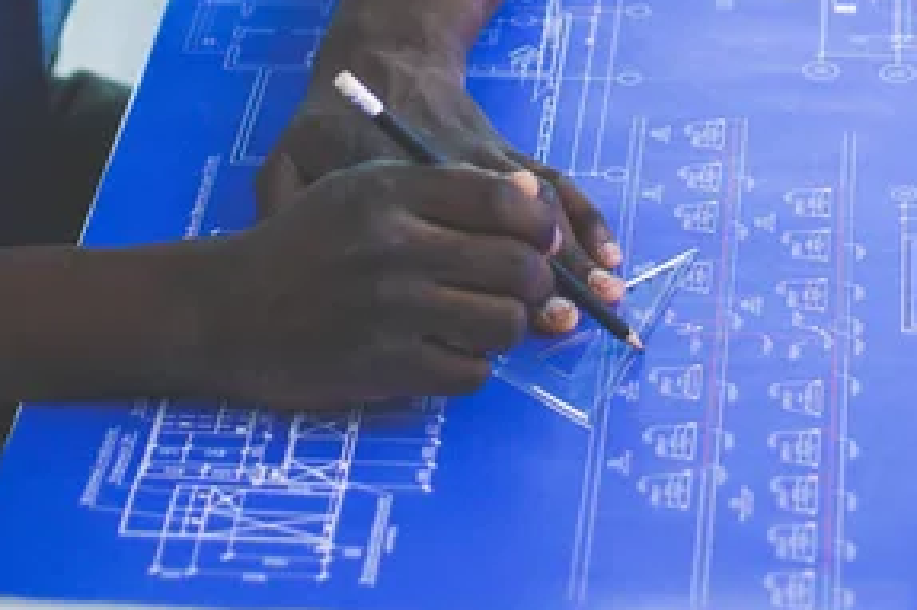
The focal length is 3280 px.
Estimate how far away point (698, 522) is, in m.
1.053
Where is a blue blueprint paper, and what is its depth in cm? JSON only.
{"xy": [797, 129], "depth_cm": 120.7}
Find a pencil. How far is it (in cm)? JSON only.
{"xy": [436, 158], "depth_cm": 113.7}
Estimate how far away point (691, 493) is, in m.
1.061
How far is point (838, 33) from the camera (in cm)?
125.7
